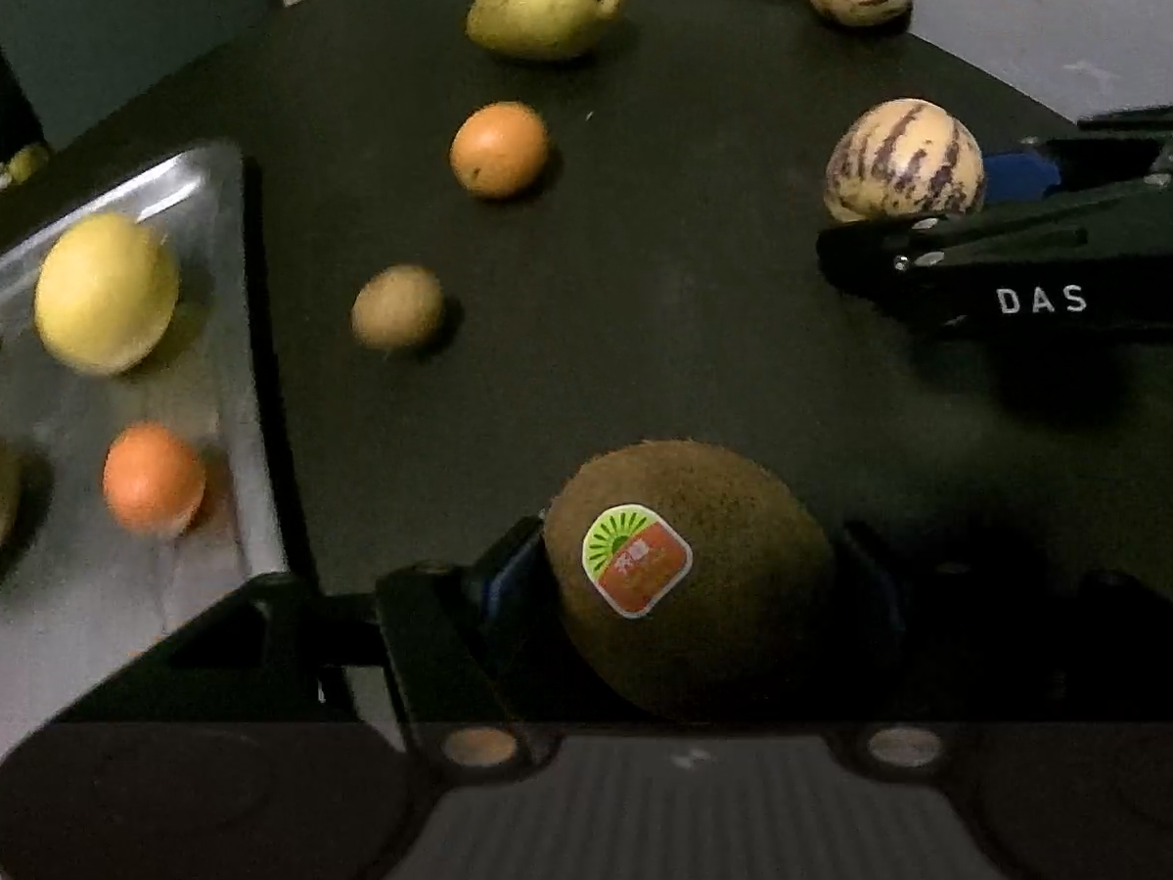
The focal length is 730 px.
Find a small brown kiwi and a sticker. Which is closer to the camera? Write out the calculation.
Small brown kiwi: at (396, 307), depth ≈ 20.2 cm
Sticker: at (637, 562), depth ≈ 13.3 cm
Depths: 13.3 < 20.2
Answer: sticker
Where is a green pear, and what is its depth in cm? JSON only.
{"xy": [545, 5], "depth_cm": 27.2}
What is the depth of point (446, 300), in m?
0.23
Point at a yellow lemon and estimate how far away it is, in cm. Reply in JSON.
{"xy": [108, 292], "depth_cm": 18.1}
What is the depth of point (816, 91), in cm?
30.2
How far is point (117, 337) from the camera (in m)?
0.19
